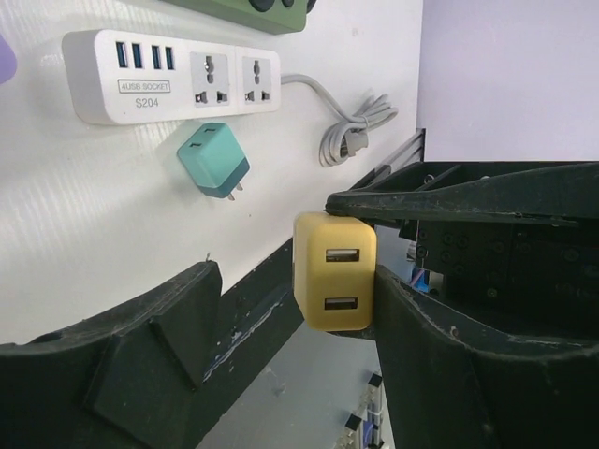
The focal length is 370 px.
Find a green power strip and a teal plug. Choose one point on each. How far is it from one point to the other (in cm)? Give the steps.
Green power strip: pixel (271, 16), depth ≈ 28.8 cm
Teal plug: pixel (212, 158), depth ≈ 27.2 cm
Difference in the image plane ≈ 12.4 cm
Depth difference = 28.8 − 27.2 = 1.6 cm
Total distance = √(difference in the image plane² + depth difference²) = √(12.4² + 1.6²) = 12.5 cm
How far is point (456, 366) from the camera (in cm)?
6.1
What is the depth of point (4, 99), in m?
0.18
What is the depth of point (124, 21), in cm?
22.1
